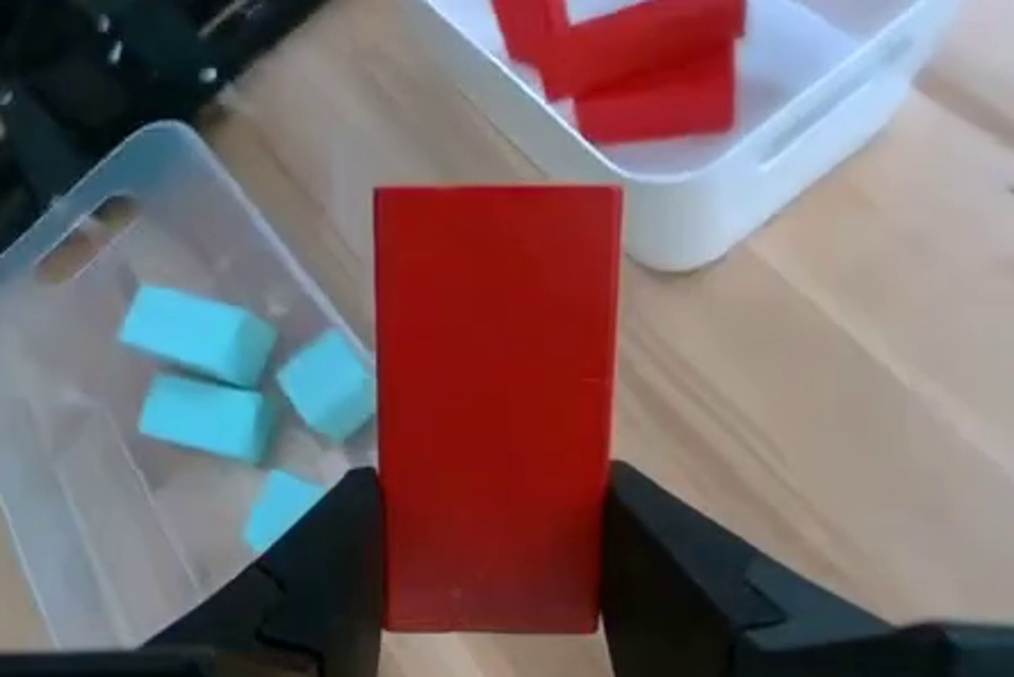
length of the red bar block @ 497,256 (metres)	0.06
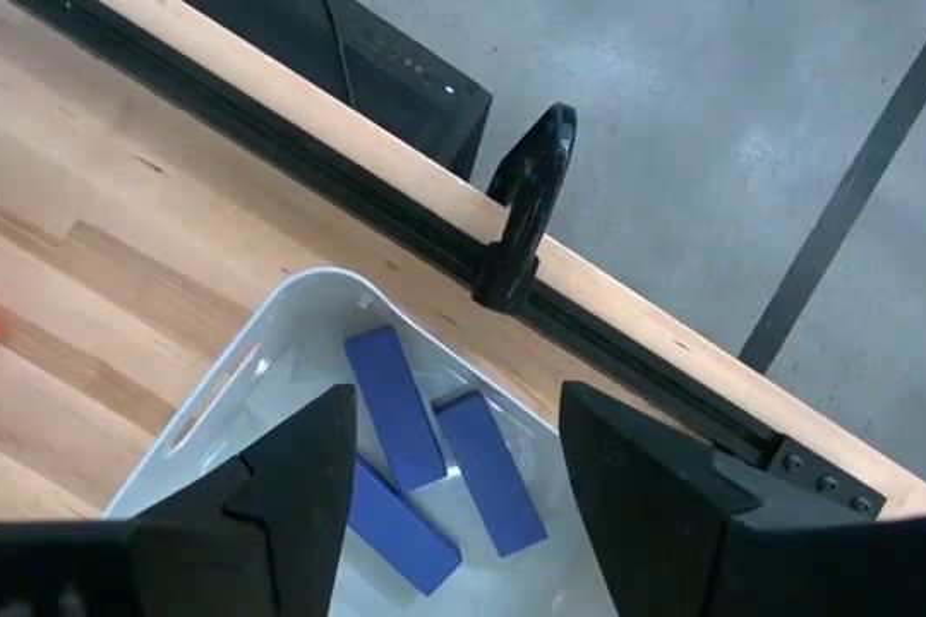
length of the purple bar @ 467,422 (metres)	0.08
